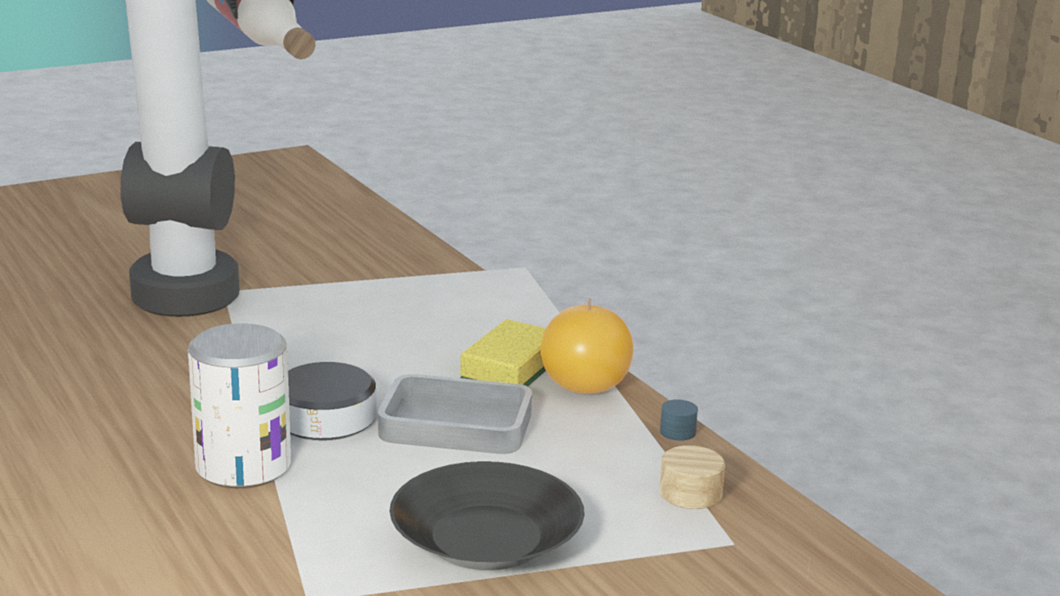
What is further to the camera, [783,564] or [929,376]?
[929,376]

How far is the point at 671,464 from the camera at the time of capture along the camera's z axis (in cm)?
117.7

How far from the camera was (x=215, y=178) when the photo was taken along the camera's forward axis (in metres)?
1.447

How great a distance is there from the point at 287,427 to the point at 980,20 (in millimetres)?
4498

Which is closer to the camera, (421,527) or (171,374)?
(421,527)

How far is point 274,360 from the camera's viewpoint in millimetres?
1154

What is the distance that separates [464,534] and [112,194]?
0.850 meters

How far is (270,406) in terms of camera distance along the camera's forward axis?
1.164 metres

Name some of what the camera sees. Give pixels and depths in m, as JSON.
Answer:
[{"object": "sponge", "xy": [505, 354], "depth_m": 1.351}, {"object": "bottle", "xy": [270, 25], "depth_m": 1.662}]

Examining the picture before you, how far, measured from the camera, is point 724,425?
10.207 ft

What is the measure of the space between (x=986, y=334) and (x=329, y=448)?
262.6 cm

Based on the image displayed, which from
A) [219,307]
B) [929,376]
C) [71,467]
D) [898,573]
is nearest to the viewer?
[898,573]

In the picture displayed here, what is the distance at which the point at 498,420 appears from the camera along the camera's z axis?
129.2 centimetres

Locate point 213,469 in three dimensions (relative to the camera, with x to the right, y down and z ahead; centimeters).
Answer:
(-24.2, 13.1, 117.6)

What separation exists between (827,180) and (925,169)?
1.146 feet

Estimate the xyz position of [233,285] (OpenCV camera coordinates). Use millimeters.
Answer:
(-289, -12, 1502)

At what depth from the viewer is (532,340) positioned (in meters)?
1.380

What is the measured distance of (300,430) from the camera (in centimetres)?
125.3
